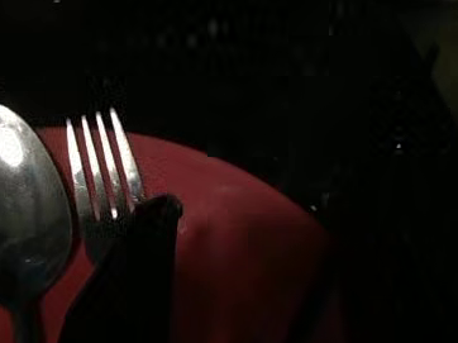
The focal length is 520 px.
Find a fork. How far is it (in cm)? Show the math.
Position in the image: (101, 209)
Edges: (73, 192), (140, 179)
Apparent size = sqrt((140 - 73)^2 + (192 - 179)^2) = 68 px
Actual size: about 2.3 cm
Depth = focal length * actual size / apparent size = 520 * 2.3 / 68 = 17.6 cm
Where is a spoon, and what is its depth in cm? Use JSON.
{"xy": [3, 224], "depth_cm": 15.2}
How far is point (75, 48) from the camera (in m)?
0.23
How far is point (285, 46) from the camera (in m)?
0.25
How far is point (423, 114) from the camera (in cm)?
23.2
